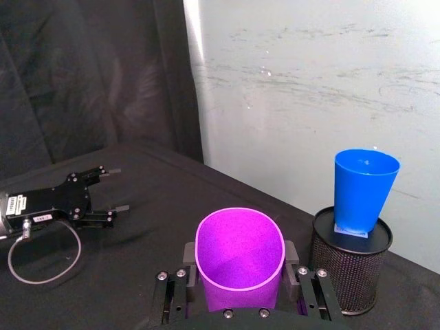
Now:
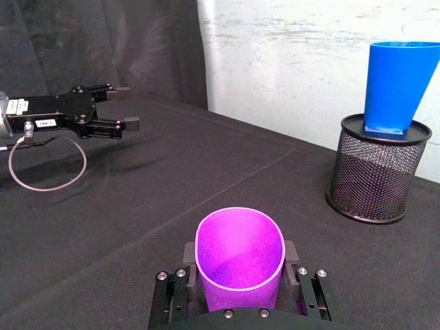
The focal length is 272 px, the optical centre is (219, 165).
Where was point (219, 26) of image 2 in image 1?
[210, 69]
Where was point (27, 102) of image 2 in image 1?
[25, 198]
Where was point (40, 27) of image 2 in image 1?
[37, 88]
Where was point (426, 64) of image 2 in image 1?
[382, 186]
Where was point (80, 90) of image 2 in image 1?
[75, 178]
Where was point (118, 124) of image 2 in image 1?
[110, 215]
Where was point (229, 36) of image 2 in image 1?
[220, 79]
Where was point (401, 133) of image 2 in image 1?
[366, 235]
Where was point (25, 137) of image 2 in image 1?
[23, 237]
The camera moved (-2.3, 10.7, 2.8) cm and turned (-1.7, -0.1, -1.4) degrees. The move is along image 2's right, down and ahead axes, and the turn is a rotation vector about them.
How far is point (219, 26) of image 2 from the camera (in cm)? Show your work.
Match in image 1: (210, 69)
Lens distortion: small
With the camera's turn undone = (210, 69) rotated by (1.7, 0.1, 1.4) degrees = (213, 60)
Shift in y = 60 - 26 = 34 px
Pixels from centre = 60 - 165 = -105 px
Depth = (focal length * move down - pixels from centre * move ahead) / shift = (272 * 10.7 - (-105) * 2.8) / 34 = (2910.4 - (-294)) / 34 = 3204.4 / 34 = 94.2 cm
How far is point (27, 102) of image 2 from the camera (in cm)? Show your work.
Match in image 1: (25, 198)
Lens distortion: small
With the camera's turn undone = (25, 198) rotated by (1.7, 0.1, 1.4) degrees = (26, 185)
Shift in y = 185 - 102 = 83 px
Pixels from centre = 185 - 165 = 20 px
Depth = (focal length * move down - pixels from centre * move ahead) / shift = (272 * 10.7 - 20 * 2.8) / 83 = (2910.4 - 56) / 83 = 2854.4 / 83 = 34.4 cm
